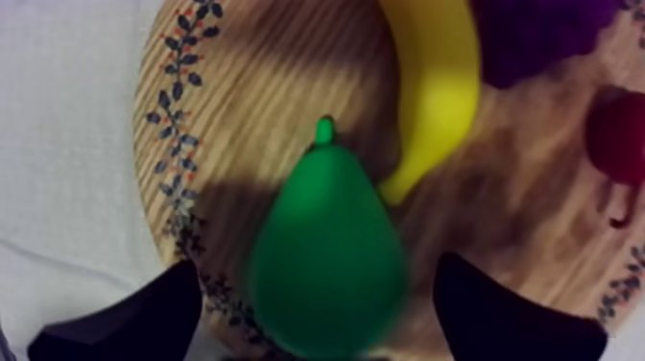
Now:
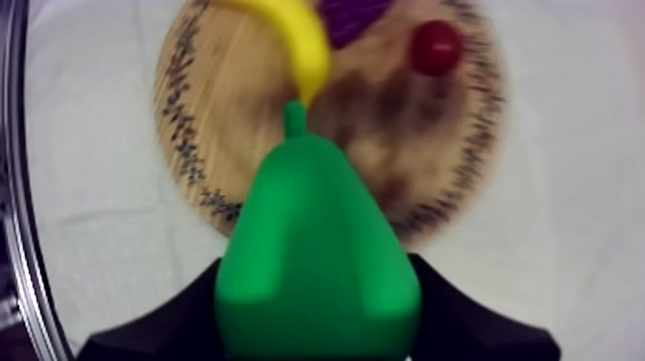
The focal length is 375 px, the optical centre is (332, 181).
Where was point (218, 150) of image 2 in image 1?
[233, 211]
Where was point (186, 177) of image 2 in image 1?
[172, 241]
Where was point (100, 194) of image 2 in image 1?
[48, 212]
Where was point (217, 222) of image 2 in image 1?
[213, 320]
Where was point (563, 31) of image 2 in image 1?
out of view
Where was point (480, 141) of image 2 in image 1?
[623, 285]
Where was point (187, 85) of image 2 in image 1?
[198, 78]
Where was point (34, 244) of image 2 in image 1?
out of view
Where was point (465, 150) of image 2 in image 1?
[601, 293]
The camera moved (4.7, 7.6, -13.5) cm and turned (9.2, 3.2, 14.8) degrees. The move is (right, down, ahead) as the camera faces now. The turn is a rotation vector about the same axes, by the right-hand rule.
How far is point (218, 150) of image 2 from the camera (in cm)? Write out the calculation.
In image 1: (233, 211)
Lens distortion: small
Corrected for the turn = (233, 211) rotated by (-9.2, -3.2, -14.8) degrees = (226, 302)
Shift in y = 302 - 150 = 152 px
Pixels from centre = 302 - 181 = 121 px
Depth = (focal length * move down - pixels from centre * move ahead) / shift = (375 * 7.6 - 121 * (-13.5)) / 152 = (2850 - (-1633.5)) / 152 = 4483.5 / 152 = 29.5 cm
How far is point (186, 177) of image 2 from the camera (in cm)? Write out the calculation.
In image 1: (172, 241)
Lens distortion: too large to triangulate
Depth ~ 28.4 cm
